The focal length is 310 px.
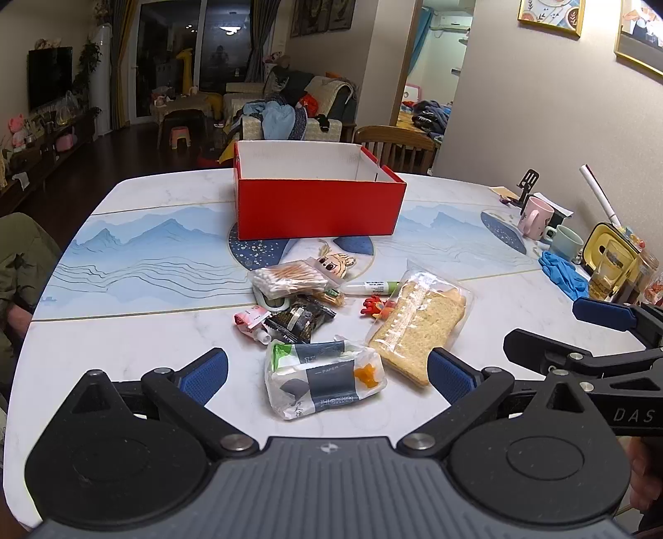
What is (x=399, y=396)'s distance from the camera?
31.2cm

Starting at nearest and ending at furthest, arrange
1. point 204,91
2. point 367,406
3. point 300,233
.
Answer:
1. point 367,406
2. point 300,233
3. point 204,91

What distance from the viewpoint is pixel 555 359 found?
0.392ft

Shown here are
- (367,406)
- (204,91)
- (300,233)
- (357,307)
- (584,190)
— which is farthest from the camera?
(204,91)

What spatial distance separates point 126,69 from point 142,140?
1.573m

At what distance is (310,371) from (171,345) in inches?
6.63

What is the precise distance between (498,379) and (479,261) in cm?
53.7

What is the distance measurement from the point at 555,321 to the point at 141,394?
599 mm

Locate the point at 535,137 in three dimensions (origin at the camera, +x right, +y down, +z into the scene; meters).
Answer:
(0.749, -0.500, 0.854)

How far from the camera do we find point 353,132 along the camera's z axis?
2.183 m

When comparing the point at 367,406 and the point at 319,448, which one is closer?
the point at 319,448

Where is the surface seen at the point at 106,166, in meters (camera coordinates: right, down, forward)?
(-2.253, -1.109, 2.417)

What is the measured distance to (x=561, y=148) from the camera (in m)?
0.759

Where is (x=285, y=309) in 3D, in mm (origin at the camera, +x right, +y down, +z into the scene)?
(-51, 40, 370)

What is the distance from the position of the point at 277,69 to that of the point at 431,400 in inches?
176.00

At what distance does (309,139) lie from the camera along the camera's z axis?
2.033m

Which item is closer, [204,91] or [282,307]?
[282,307]

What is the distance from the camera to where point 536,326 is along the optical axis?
43.2cm

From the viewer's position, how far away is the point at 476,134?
1.135 metres

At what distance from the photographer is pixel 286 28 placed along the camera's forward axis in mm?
3566

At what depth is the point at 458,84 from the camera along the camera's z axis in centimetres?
115.0

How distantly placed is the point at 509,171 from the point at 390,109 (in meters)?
1.493

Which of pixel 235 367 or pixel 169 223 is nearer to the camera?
pixel 235 367
